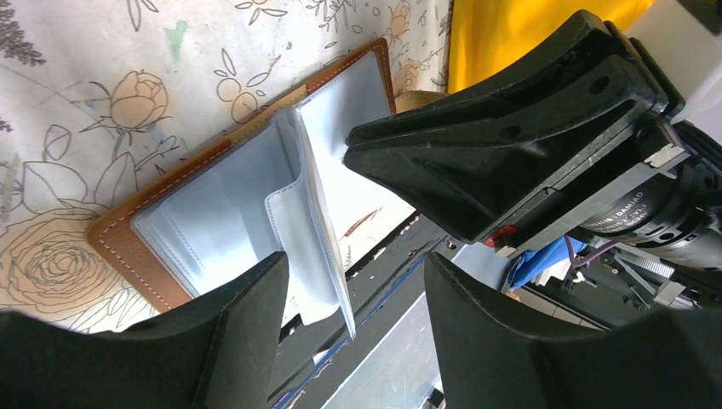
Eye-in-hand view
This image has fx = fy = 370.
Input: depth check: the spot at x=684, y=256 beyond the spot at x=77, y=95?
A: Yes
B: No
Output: A: Yes
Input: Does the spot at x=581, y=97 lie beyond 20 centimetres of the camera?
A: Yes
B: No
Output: B: No
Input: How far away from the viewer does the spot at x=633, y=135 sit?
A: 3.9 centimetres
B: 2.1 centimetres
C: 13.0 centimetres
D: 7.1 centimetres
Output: C: 13.0 centimetres
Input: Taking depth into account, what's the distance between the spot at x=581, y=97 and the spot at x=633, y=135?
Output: 2.3 centimetres.
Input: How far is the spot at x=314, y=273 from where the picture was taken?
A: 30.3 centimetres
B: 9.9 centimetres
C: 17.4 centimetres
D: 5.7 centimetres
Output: C: 17.4 centimetres
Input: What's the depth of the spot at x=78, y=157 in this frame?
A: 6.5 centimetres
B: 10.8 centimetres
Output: B: 10.8 centimetres
